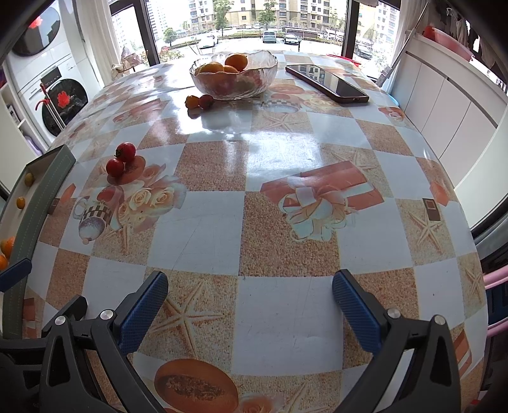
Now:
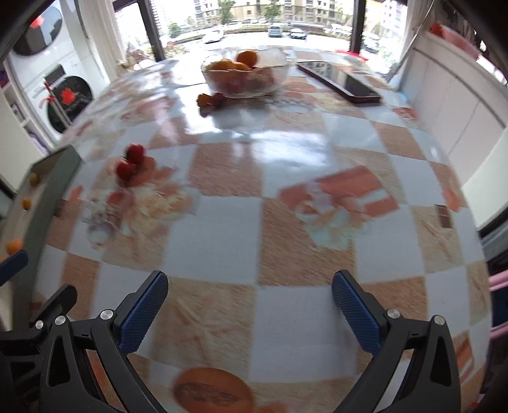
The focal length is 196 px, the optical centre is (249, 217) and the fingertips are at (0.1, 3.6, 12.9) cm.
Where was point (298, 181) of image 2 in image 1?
[282, 176]
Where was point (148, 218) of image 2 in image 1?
[136, 213]
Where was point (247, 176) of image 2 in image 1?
[232, 172]
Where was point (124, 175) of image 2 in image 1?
[115, 174]
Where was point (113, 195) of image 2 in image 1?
[104, 192]
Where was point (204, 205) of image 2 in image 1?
[190, 199]
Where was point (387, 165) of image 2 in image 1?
[372, 161]
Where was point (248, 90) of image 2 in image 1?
[236, 92]
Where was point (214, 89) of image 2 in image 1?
[203, 91]
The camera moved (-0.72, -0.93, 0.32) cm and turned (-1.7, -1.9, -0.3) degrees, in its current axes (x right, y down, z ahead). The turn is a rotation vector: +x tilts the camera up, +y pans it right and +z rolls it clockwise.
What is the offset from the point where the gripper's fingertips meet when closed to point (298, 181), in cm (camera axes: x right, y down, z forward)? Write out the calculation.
Same point in image 1: (282, 176)
Lens distortion: small
With the camera's turn undone = (282, 176) rotated by (1.7, 1.9, 0.3) degrees = (289, 170)
Shift in y = 170 - 181 = -11 px
Pixels from centre = 170 - 217 = -47 px
Depth = (focal length * move down - pixels from centre * move ahead) / shift = (196 * (-0.93) - (-47) * 0.32) / (-11) = (-182.28 - (-15.04)) / (-11) = -167.24 / (-11) = 15.2 cm
Right of the camera = (x - centre x) * depth / focal length = (298 - 249) * 15.2 / 196 = 3.8 cm
Down from the camera = (y - centre y) * depth / focal length = (181 - 217) * 15.2 / 196 = -2.8 cm
From the fingertips = (right, down, depth) - fingertips = (3.8, -2.8, 15.2) - (0.1, 3.6, 12.9) = (3.7, -6.4, 2.3) cm
Between the fingers? no
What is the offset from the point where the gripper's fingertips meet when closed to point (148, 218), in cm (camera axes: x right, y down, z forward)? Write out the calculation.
Same point in image 1: (136, 213)
Lens distortion: too large to triangulate
Estimated depth ~ 14.5 cm
Right of the camera ~ -8.3 cm
Down from the camera ~ 0.1 cm
From the fingertips = (right, down, depth) - fingertips = (-8.3, 0.1, 14.5) - (0.1, 3.6, 12.9) = (-8.4, -3.5, 1.6) cm
Between the fingers? no
